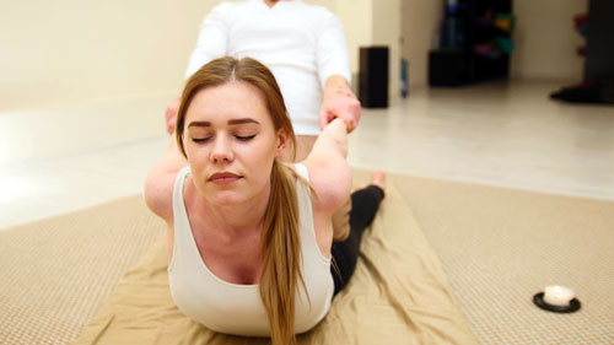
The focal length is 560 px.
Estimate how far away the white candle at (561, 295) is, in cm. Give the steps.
Opposite edges: (543, 291), (575, 297)
Actual size ≈ 8.4 cm
Size in the image = √((575 - 543)² + (297 - 291)²) = 33 px
Depth = focal length · actual size / size in the image = 560 · 8.4 / 33 = 142.5 cm
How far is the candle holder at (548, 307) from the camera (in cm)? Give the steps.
Opposite edges: (531, 299), (581, 307)
Actual size ≈ 12.8 cm
Size in the image = √((581 - 531)² + (307 - 299)²) = 51 px
Depth = focal length · actual size / size in the image = 560 · 12.8 / 51 = 140.5 cm
